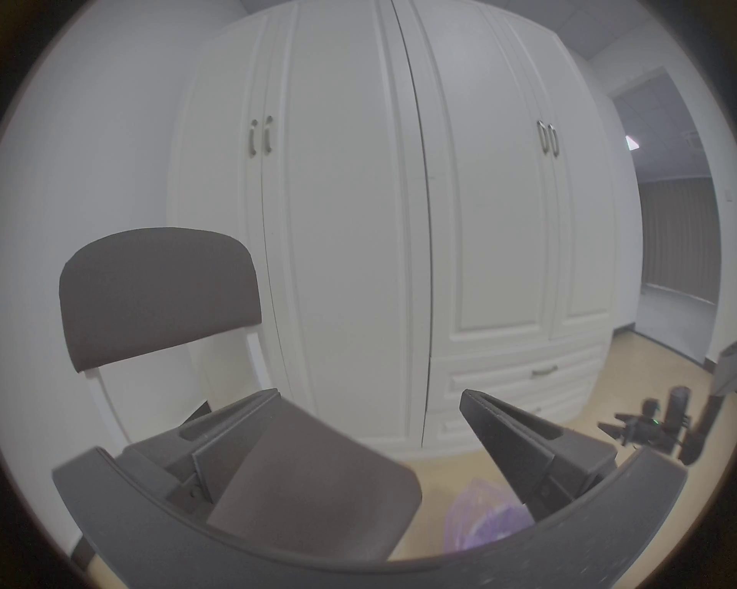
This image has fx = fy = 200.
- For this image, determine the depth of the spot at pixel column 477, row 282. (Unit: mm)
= 450
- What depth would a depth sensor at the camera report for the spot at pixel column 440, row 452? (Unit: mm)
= 575
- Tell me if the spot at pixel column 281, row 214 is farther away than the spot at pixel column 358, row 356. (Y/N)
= N
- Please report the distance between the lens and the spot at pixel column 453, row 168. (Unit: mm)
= 395
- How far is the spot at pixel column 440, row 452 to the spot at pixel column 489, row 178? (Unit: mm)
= 869
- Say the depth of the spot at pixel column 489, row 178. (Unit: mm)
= 393
